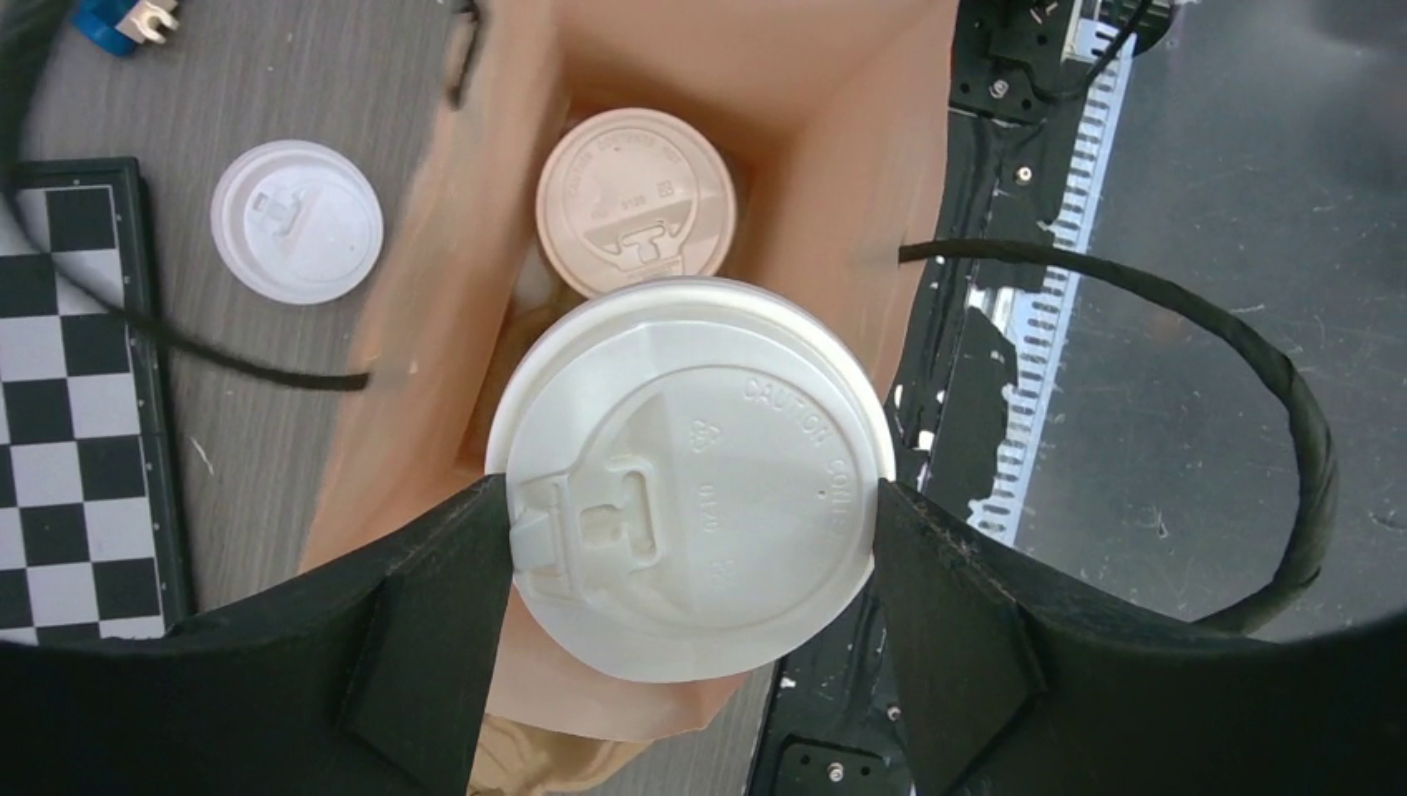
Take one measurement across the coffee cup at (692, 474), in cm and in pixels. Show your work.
True size ≈ 8.5 cm
Endpoints: (644, 284), (742, 672)
Size in pixels = √((742 - 644)² + (672 - 284)²) = 400 px
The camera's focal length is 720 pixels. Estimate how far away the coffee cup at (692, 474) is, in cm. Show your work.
Depth = focal length × true size / size in pixels = 720 × 8.5 / 400 = 15.3 cm
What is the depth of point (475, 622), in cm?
11.9
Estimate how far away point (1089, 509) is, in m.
0.462
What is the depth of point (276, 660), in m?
0.064
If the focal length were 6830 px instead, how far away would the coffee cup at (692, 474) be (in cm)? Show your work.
Depth = focal length × true size / size in pixels = 6830 × 8.5 / 400 = 145.1 cm
